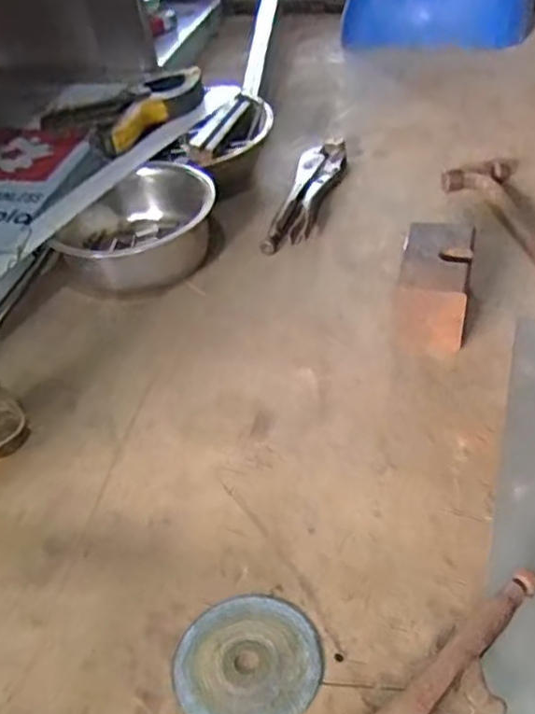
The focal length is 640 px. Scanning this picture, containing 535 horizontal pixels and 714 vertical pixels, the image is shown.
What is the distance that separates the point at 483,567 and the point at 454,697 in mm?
97

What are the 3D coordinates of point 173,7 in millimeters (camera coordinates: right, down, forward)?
(-146, -547, 1197)

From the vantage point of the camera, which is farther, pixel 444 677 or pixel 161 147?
pixel 161 147

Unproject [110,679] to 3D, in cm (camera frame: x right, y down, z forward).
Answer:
(-10.2, 20.9, 38.7)

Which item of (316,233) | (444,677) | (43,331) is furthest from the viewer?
(316,233)

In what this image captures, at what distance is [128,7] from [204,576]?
0.864m

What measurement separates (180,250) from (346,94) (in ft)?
1.562

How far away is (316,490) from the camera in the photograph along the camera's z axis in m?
0.485

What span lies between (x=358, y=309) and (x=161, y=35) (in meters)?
0.736

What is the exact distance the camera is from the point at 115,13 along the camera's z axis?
1.025 meters

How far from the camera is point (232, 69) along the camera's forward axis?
54.02 inches

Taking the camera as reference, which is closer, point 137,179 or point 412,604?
point 412,604

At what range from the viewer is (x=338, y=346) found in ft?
1.997

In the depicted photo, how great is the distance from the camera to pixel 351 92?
1.024m

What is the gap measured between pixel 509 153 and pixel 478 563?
593 millimetres

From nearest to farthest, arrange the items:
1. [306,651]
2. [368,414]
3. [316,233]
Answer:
[306,651], [368,414], [316,233]

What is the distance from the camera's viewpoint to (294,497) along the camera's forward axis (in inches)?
19.02

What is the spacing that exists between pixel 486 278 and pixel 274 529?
353mm

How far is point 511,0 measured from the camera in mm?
1056

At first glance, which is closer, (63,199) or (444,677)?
(444,677)

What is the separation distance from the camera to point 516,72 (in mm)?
1031

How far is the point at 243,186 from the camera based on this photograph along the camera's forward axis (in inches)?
34.21

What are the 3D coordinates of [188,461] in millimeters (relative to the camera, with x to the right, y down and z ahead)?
(-64, 89, 524)
